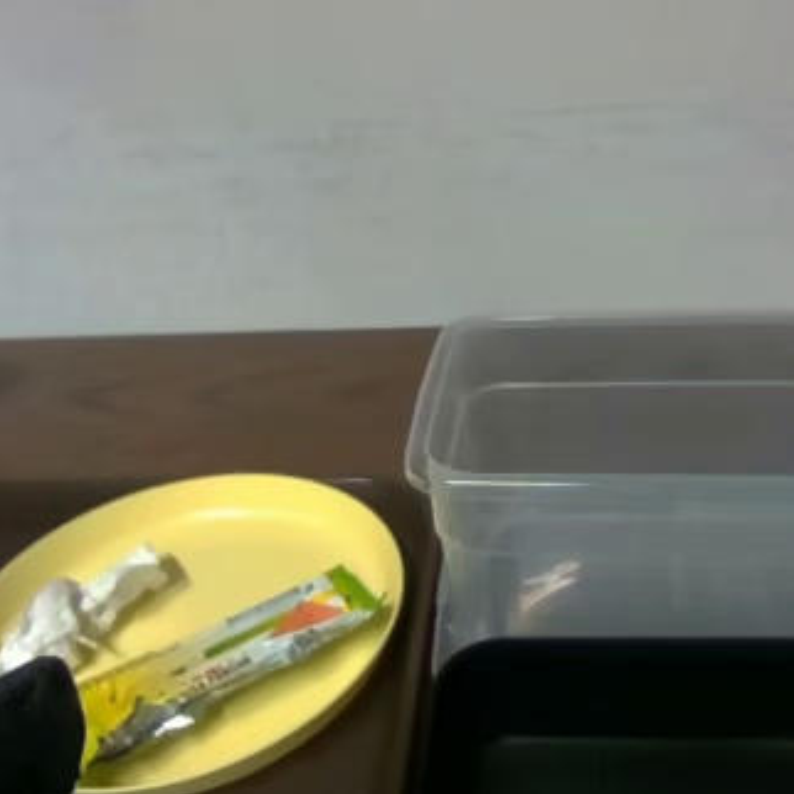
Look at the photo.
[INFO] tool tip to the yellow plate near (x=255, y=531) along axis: 27.0 centimetres
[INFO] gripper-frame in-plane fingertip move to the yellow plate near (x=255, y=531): 10.5 centimetres to the left; 13.4 centimetres down
